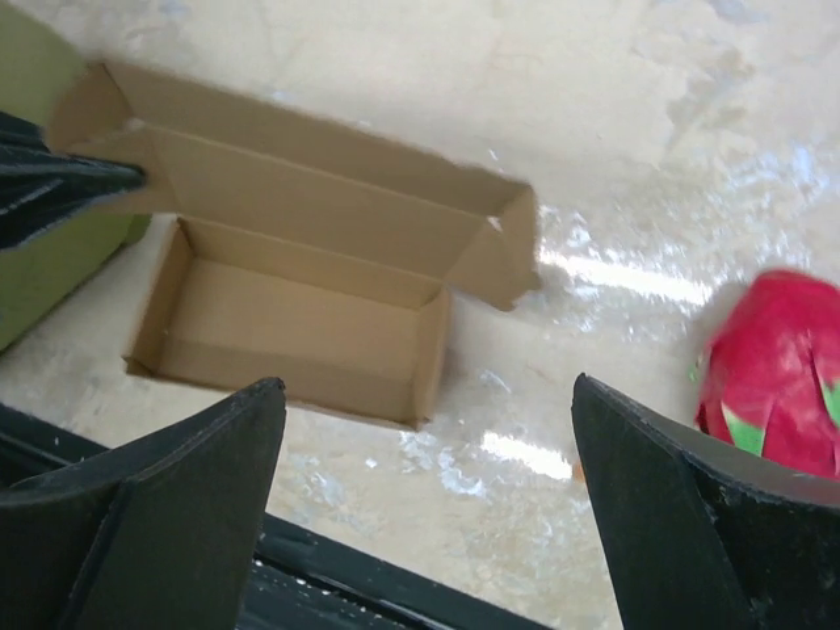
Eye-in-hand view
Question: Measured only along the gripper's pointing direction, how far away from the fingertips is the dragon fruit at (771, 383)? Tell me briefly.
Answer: About 6 centimeters.

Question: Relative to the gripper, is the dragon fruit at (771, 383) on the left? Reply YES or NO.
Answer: NO

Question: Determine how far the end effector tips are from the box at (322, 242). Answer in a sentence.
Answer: The gap is 19 centimeters.

